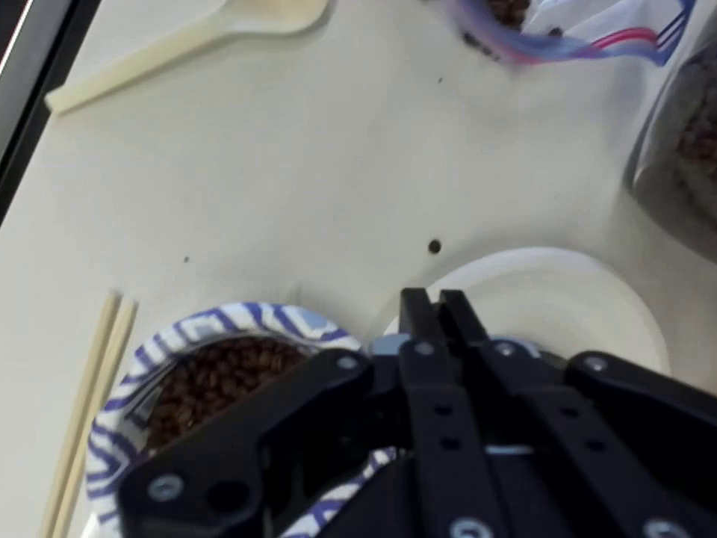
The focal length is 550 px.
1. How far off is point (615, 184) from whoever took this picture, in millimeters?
Approximately 351 millimeters.
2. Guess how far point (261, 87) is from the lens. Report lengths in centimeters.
27.9 centimeters, roughly.
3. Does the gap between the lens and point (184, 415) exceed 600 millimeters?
no
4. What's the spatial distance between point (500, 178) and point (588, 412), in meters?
0.244 meters or so.
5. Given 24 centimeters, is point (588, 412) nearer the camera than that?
yes
